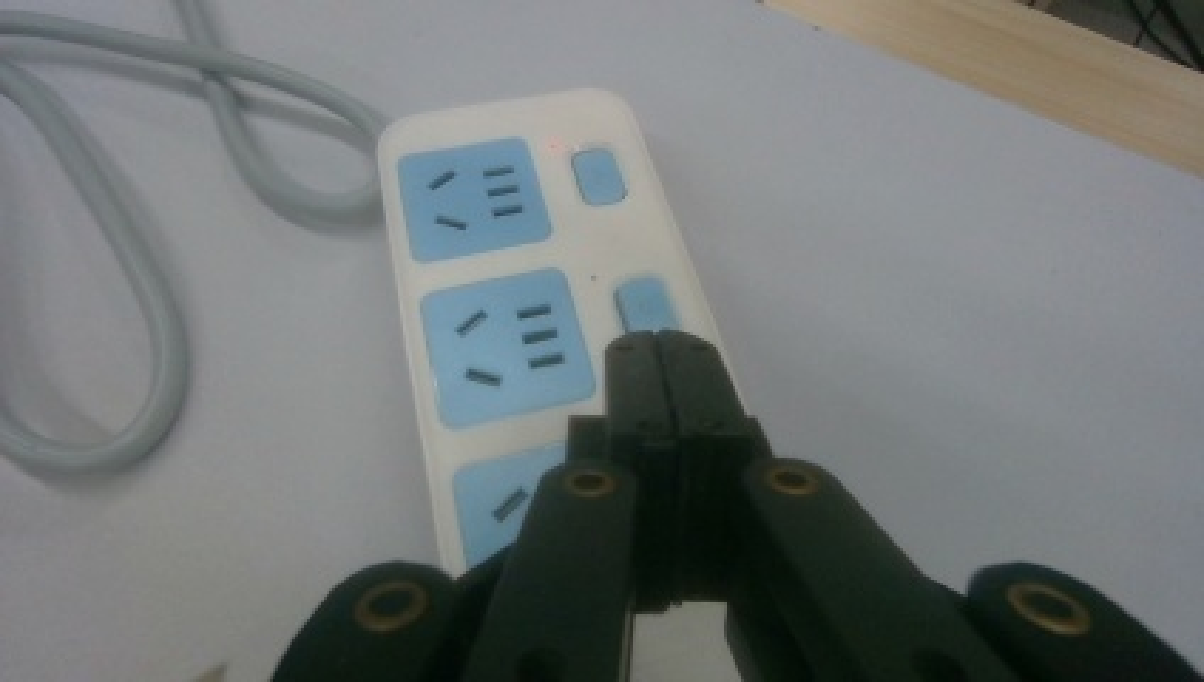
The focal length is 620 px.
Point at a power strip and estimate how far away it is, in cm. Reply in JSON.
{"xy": [540, 260], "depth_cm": 14.9}
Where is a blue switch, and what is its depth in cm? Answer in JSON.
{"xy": [594, 166], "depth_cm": 16.2}
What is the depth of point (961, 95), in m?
0.226
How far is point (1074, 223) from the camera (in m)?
0.204
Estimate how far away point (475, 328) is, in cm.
14.0
